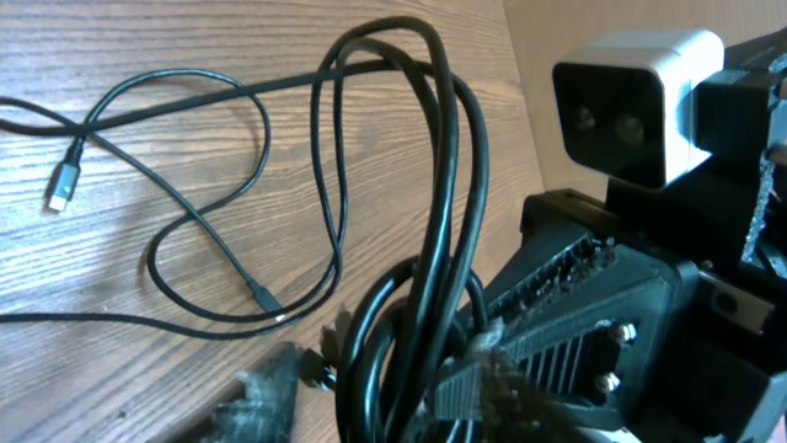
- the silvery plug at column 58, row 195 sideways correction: 198 millimeters to the left.
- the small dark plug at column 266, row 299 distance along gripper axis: 201 millimeters.
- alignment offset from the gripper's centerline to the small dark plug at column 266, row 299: 107 millimeters to the left, then 133 millimeters down.
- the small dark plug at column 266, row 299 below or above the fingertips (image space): Above.
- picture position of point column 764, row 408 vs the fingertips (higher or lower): Lower.
